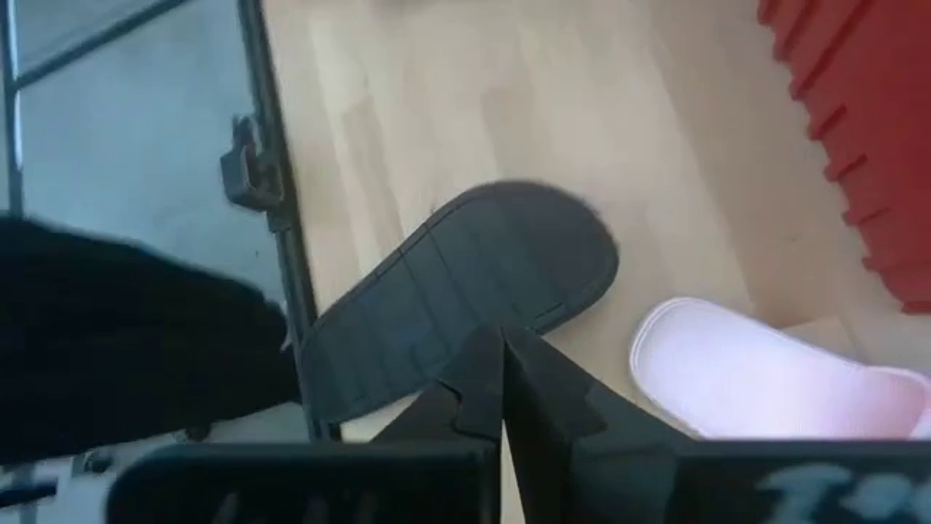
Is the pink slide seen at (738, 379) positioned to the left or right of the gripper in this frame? Right, as far as I can tell.
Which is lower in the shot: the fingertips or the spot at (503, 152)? The fingertips are lower in the shot.
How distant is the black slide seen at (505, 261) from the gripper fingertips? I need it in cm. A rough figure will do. Estimated at 18 centimeters.
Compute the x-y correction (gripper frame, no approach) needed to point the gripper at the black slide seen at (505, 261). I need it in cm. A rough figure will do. The gripper should go 1 centimeter to the right and 5 centimeters down.
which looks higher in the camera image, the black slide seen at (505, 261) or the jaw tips The black slide seen at (505, 261) is higher in the camera image.
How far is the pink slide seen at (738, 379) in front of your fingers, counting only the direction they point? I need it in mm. About 149 millimeters along the axis.
